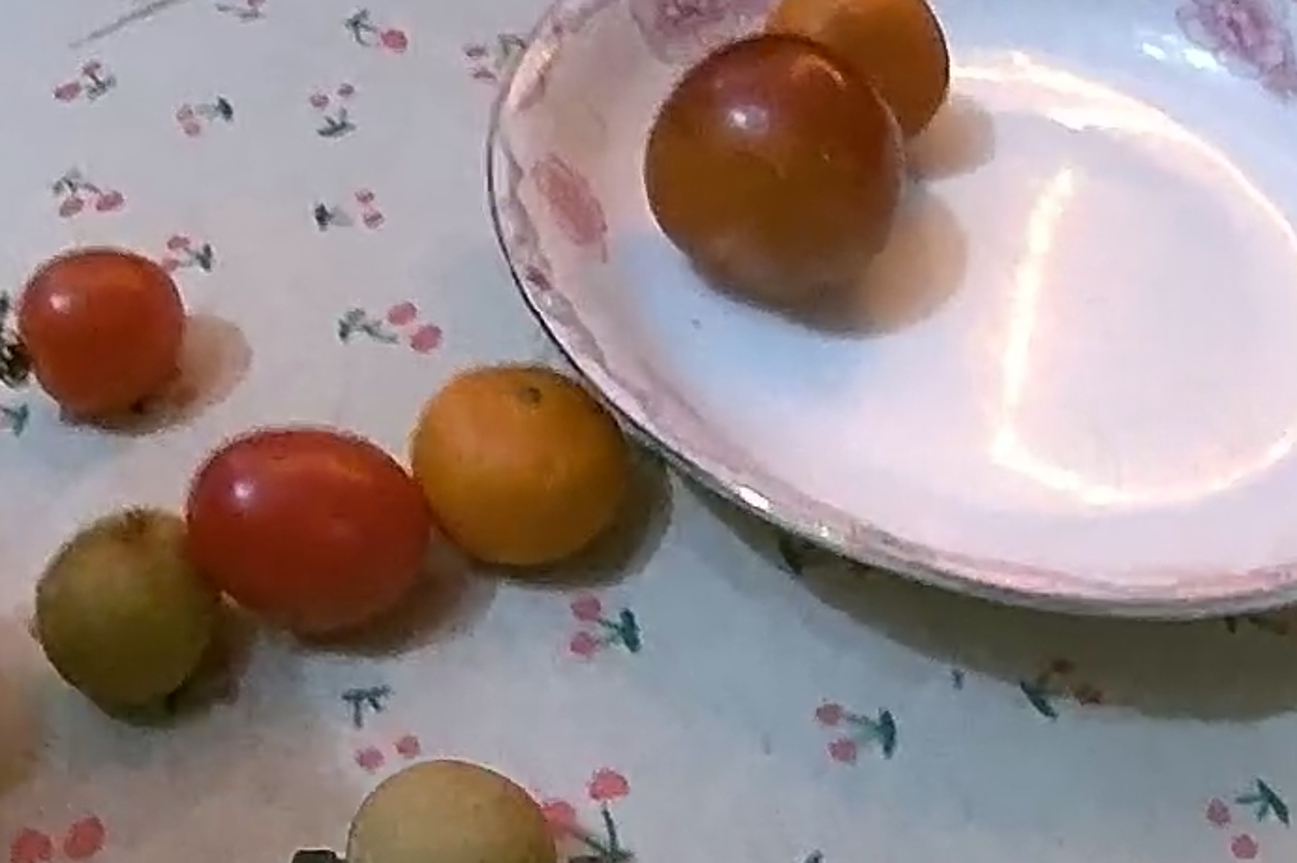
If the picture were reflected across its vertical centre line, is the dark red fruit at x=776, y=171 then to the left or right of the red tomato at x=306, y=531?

Left.

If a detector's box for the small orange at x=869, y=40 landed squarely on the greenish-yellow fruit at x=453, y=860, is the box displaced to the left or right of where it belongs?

Left.

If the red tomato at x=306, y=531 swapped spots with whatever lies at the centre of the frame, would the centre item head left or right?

Left.

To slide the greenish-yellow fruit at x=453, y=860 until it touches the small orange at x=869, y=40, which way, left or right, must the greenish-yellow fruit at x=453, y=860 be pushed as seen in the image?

Right.

